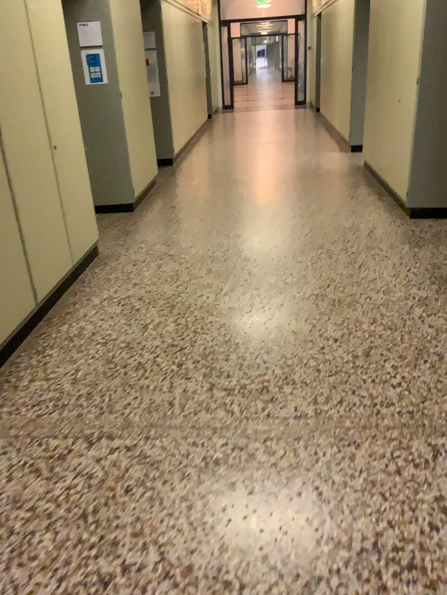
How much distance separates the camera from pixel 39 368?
2757mm

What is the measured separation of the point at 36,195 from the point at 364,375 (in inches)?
83.7

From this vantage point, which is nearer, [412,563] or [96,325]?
[412,563]

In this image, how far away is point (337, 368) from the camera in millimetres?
2640

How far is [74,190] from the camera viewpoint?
12.4ft

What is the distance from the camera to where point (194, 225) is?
4.98 meters

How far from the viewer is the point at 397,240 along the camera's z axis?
4.29 metres

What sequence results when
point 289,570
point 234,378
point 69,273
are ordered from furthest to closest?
point 69,273 > point 234,378 > point 289,570

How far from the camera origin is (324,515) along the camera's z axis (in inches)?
71.0

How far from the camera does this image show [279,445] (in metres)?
2.13

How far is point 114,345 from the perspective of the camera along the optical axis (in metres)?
2.95

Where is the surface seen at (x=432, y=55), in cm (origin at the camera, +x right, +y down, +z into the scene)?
(166, -192, 422)

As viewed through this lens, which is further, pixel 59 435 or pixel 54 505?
pixel 59 435

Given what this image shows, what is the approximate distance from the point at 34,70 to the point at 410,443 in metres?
2.89

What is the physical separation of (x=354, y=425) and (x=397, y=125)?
144 inches

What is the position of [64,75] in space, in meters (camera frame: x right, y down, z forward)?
(-1.12, -1.56, 3.70)

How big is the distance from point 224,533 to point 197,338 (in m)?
1.36

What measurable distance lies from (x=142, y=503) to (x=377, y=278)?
2345mm

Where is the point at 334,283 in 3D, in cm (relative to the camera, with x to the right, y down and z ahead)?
(75, -10, 358)

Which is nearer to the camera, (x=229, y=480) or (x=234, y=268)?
(x=229, y=480)

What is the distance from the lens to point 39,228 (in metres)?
3.16

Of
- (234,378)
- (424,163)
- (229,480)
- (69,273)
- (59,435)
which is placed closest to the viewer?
(229,480)

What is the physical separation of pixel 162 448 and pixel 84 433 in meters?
0.36
